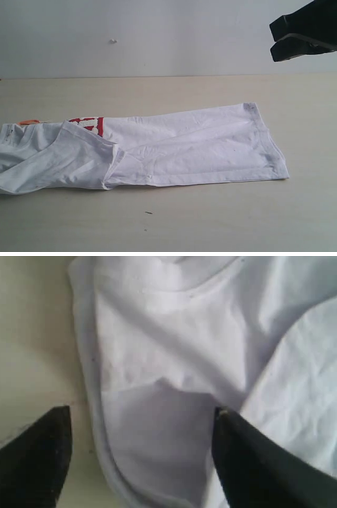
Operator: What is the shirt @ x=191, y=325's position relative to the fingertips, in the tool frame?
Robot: right 2.6cm, up 2.6cm, forward 5.6cm
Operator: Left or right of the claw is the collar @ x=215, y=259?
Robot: right
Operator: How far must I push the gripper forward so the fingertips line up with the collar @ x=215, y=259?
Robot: approximately 7.5cm
